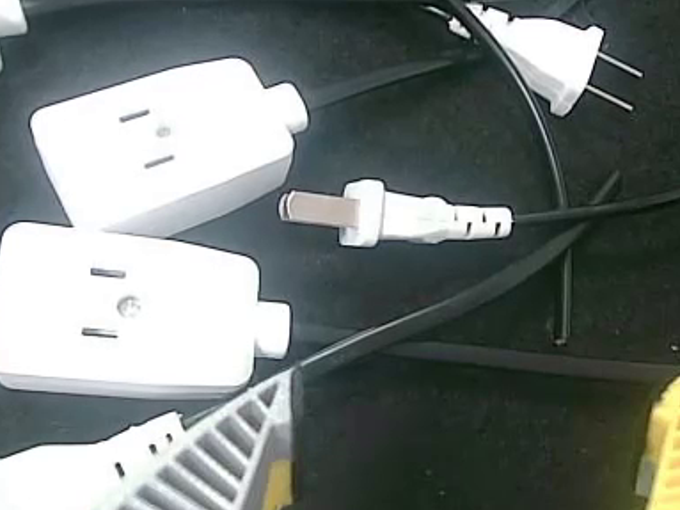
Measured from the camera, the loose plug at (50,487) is 5.9 in away.
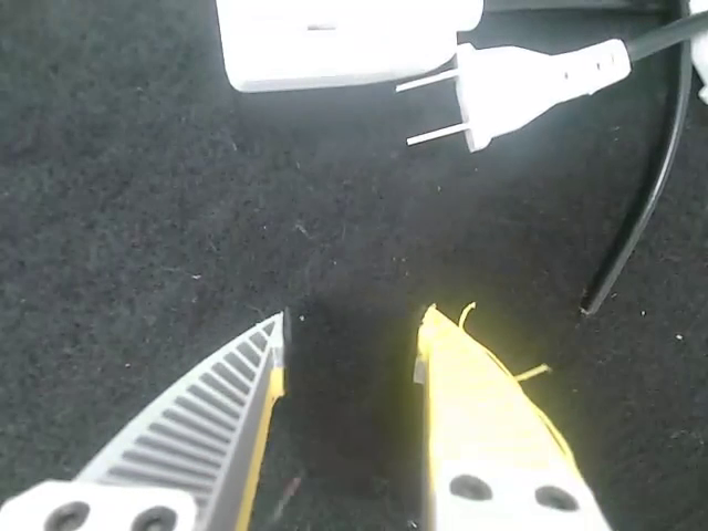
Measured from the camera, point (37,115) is 4.4 in away.
